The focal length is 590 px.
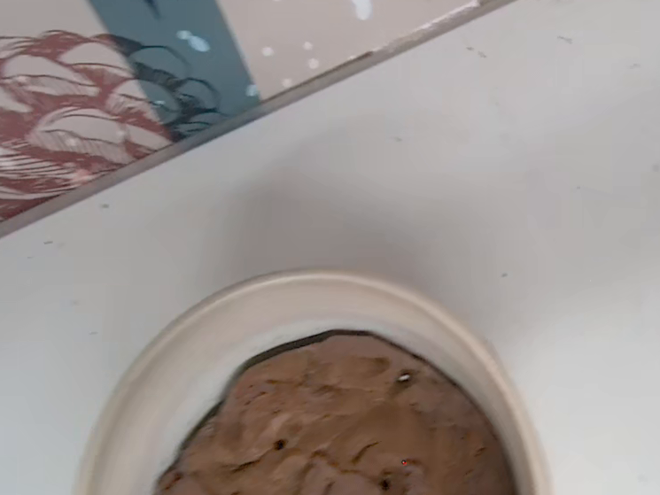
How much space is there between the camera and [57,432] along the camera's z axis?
45.6cm

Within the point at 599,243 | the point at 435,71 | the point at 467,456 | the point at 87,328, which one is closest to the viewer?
the point at 467,456

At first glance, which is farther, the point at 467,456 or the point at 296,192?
the point at 296,192

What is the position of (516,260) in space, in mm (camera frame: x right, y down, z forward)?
(145, 10, 448)

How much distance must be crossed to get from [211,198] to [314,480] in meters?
0.280

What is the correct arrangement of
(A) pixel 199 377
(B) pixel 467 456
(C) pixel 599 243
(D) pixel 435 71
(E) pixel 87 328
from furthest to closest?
(D) pixel 435 71
(E) pixel 87 328
(C) pixel 599 243
(A) pixel 199 377
(B) pixel 467 456

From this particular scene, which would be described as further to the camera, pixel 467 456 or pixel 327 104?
pixel 327 104

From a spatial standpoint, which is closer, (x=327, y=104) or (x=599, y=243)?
(x=599, y=243)

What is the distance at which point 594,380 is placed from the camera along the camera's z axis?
15.74 inches

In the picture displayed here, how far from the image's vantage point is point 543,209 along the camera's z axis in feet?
1.516

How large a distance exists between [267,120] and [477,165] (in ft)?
0.608

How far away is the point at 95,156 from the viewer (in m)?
0.565

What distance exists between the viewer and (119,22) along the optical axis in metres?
0.499

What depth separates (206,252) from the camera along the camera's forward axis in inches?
19.64

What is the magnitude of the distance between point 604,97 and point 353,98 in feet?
0.698

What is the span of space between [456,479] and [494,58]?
1.210ft

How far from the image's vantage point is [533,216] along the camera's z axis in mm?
462

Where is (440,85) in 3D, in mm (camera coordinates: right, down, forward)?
(99, -129, 528)

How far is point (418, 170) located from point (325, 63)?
0.478 ft

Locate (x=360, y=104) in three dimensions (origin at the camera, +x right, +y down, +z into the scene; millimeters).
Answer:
(30, -113, 534)

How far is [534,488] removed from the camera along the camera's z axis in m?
0.232

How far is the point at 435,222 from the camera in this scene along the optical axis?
1.555 ft

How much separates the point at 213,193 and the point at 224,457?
25.6 centimetres
